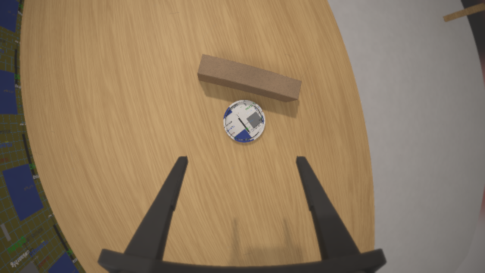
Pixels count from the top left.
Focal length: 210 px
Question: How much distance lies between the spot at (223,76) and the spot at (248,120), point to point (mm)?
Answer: 73

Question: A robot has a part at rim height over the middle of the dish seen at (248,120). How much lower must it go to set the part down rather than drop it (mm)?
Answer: 7

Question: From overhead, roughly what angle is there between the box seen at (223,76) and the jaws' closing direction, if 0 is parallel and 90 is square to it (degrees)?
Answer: 13

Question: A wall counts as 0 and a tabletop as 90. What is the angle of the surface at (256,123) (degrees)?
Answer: 89

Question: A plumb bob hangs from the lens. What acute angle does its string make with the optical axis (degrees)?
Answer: 11

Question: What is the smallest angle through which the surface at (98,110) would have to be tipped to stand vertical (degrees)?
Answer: 90

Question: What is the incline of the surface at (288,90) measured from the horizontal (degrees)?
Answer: 0

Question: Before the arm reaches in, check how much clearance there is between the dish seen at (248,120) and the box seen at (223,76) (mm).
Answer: 12

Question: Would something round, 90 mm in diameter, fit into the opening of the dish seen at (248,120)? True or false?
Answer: False

